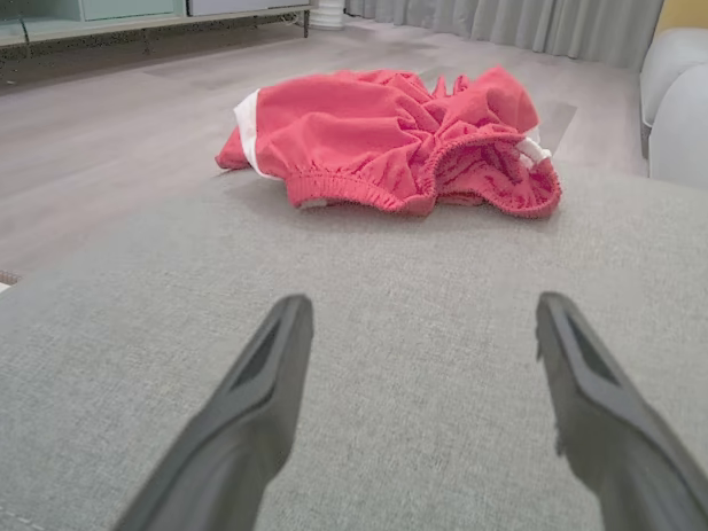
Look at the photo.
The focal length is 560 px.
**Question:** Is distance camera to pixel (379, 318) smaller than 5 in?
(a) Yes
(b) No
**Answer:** b

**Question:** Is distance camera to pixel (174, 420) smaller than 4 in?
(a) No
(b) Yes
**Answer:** a

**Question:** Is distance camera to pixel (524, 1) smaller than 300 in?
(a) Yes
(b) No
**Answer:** a

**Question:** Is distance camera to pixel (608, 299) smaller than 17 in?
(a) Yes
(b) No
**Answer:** a

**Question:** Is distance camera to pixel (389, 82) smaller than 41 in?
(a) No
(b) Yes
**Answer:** b

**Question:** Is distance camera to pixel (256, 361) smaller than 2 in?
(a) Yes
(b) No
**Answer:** b

